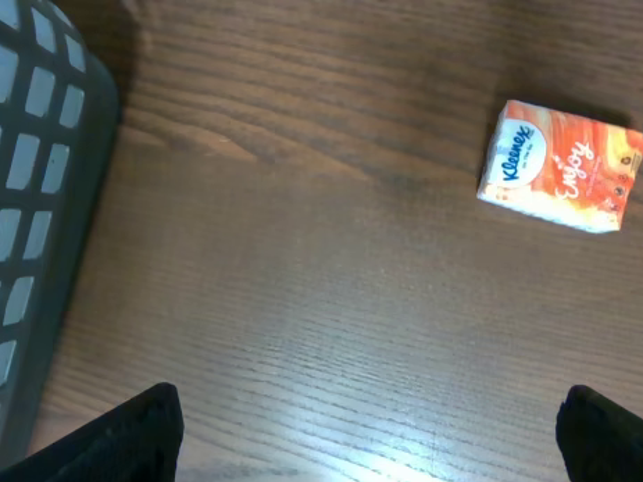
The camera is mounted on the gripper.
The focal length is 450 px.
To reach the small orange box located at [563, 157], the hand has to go right.
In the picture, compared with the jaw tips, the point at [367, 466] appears lower.
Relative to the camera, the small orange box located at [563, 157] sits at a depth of 0.230 meters.
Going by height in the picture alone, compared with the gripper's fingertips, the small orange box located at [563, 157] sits higher.
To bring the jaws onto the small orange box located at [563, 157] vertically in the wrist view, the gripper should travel 0.014 meters up.
